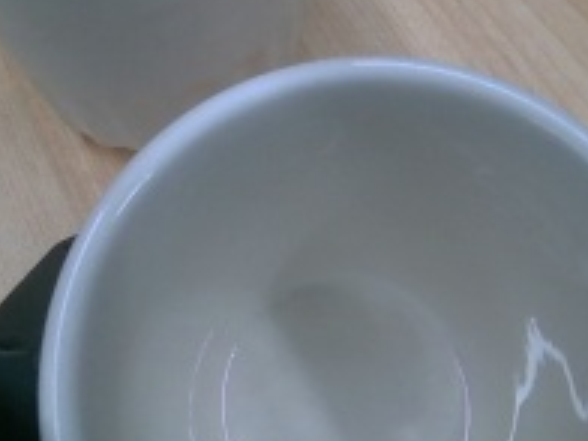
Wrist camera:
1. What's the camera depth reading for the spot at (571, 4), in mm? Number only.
155
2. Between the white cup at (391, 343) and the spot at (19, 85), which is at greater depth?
spot at (19, 85)
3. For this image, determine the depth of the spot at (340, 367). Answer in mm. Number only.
95
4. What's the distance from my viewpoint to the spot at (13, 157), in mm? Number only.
143
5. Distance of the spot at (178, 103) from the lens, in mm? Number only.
118
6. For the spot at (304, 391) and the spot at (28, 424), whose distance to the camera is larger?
spot at (304, 391)
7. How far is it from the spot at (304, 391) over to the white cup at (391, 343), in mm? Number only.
14
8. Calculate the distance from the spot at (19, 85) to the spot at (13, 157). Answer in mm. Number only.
18
